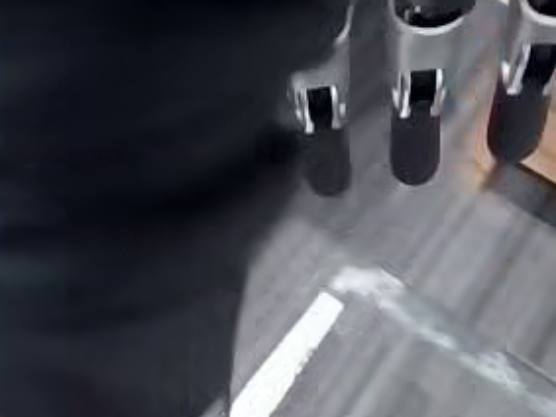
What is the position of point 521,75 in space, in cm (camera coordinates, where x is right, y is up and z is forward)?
(5.9, 3.1, 15.4)

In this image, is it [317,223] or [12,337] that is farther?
[317,223]

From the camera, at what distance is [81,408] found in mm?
72

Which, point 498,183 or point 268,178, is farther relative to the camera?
point 498,183

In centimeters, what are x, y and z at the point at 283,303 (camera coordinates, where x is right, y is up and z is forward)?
(0.7, -10.8, 69.0)

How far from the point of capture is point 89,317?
66 millimetres

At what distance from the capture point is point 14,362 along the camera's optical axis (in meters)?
0.067

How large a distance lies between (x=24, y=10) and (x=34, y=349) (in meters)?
0.035

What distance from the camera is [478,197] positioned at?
736mm

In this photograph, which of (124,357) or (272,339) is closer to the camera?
(124,357)

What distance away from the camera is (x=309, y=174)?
0.577ft

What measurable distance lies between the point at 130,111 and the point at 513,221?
0.720m

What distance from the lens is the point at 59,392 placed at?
0.070m

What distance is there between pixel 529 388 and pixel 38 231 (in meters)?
0.661

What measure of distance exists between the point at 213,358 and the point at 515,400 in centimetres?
62.7

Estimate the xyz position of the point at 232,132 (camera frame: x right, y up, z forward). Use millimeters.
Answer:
(-5, 7, 64)

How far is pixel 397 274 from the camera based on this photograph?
0.696 metres

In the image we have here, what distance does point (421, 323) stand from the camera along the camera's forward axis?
665 millimetres

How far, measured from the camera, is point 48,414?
72mm

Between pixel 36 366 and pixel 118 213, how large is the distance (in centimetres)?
2.1

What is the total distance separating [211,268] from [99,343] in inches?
0.58
